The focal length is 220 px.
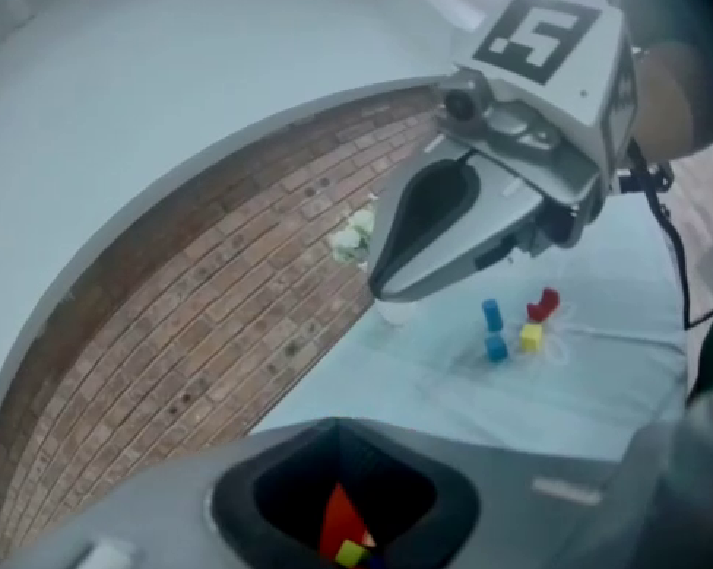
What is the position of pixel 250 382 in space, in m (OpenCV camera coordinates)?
(-0.327, 0.306, 0.592)

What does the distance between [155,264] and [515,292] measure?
2.996 ft

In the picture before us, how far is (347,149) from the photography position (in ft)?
2.639

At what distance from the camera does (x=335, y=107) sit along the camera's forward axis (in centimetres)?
78.3

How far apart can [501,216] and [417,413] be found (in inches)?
14.63

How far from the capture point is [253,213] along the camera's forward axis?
0.623 m

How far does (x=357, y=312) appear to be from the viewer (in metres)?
0.799

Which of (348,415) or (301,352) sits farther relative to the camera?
(301,352)

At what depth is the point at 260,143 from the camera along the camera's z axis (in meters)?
0.633

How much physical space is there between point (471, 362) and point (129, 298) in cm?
85.1

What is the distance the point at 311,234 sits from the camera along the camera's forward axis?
2.366 ft

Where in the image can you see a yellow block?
[352, 553]

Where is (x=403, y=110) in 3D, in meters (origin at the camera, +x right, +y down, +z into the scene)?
(0.259, -0.888, 0.988)

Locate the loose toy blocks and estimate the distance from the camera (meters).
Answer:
(531, 336), 0.319 meters

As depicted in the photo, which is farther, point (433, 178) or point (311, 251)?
point (311, 251)

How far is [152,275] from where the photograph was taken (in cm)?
46.4

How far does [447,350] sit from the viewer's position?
43.9 cm

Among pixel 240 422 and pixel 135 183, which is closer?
pixel 135 183

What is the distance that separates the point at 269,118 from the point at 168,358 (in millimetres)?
753
